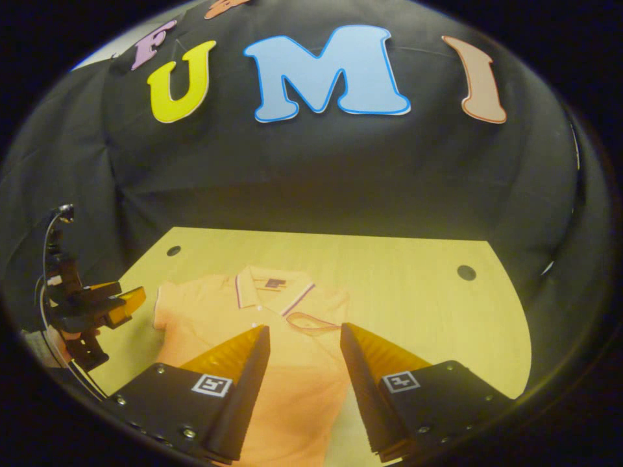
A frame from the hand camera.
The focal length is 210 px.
What distance is there between point 205,317 and point 263,334 in centimetres? Answer in JSON. -> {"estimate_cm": 30.7}
So which is further, point 136,248 or point 442,171? Answer in JSON. -> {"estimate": "point 136,248"}
I'm wondering how far point 136,248 is from point 439,333. I need it in centimetres. Answer in JSON. -> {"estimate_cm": 114.9}
